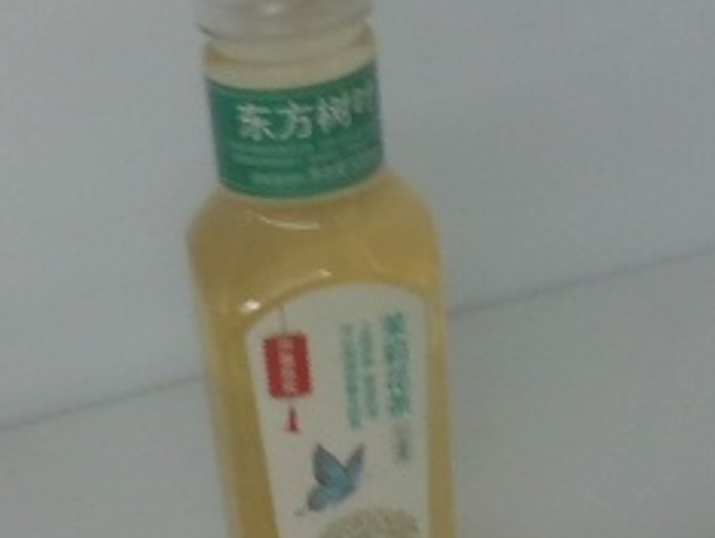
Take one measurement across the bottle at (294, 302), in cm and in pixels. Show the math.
Real span ≈ 5.9 cm
Opposite edges: (201, 316), (440, 281)
Span in the image = √((440 - 201)² + (316 - 281)²) = 242 px
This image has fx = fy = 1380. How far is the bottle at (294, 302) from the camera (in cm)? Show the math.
Depth = focal length × real span / span in the image = 1380 × 5.9 / 242 = 33.6 cm
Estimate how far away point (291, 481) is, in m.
0.351
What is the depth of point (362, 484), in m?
0.354
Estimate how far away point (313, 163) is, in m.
0.319
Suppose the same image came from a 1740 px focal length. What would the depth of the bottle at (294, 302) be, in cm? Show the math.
Depth = focal length × real span / span in the image = 1740 × 5.9 / 242 = 42.4 cm
